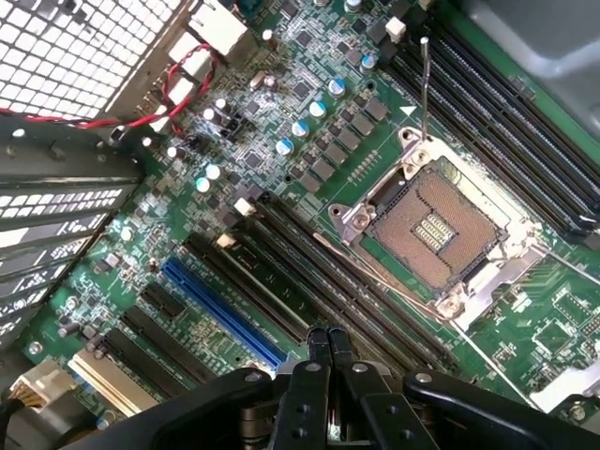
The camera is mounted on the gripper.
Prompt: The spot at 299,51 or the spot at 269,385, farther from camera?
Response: the spot at 299,51

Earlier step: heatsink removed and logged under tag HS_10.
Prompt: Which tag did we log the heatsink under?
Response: HS_10

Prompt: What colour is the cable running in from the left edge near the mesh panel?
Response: Mostly red

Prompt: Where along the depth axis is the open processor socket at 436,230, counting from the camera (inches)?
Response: roughly 8.0 inches

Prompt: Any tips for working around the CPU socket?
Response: Keep the gripper off the fine contacts in the middle, since they're easily damaged.

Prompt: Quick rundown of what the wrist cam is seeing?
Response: It's looking into a computer case with a motherboard installed. There's a CPU socket with banks of memory slots on both sides, plus expansion slots towards the lower left. The black gripper is at the bottom edge and a perforated metal panel is at upper left.

